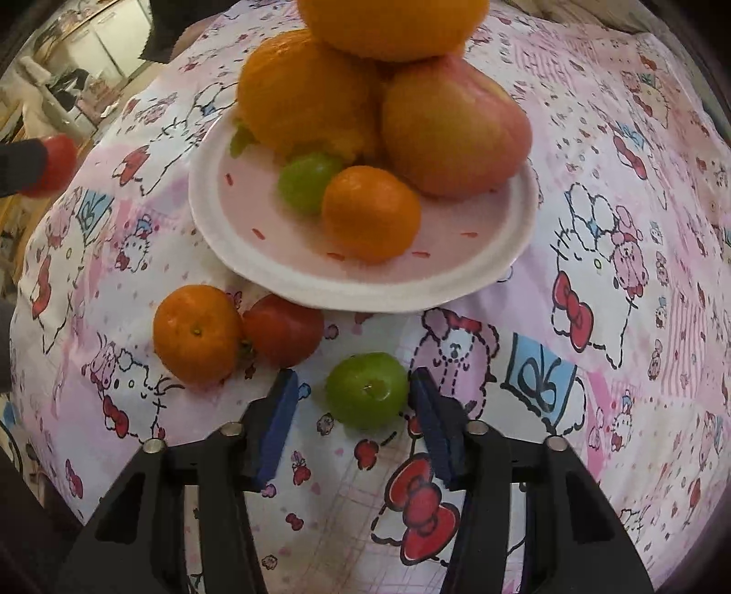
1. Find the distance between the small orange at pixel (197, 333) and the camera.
9.8 cm
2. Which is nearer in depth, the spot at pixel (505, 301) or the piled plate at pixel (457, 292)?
The piled plate at pixel (457, 292)
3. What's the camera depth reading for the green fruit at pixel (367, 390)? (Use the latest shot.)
10.0 cm
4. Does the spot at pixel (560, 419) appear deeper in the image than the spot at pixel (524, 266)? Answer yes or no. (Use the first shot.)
No
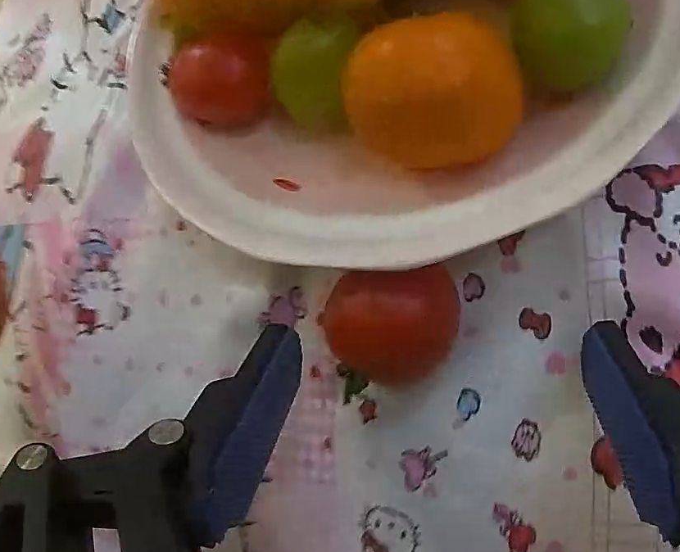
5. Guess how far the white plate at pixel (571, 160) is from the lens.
10.2 cm
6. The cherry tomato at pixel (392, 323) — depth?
11.5 cm
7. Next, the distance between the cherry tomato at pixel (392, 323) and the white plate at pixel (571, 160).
5.5 cm
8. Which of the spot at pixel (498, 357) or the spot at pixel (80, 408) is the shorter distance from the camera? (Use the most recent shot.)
The spot at pixel (498, 357)
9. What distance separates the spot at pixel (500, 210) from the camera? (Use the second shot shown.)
10.4 cm
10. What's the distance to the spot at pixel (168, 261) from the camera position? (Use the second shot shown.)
16.9 cm
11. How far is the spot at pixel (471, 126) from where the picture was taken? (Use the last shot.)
10.8 cm
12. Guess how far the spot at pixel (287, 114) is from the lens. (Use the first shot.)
11.2 cm
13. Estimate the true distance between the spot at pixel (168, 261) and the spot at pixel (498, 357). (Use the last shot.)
11.2 cm
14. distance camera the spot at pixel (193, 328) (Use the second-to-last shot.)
9.8 cm
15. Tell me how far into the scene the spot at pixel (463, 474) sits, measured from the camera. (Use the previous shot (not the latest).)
6.1 cm
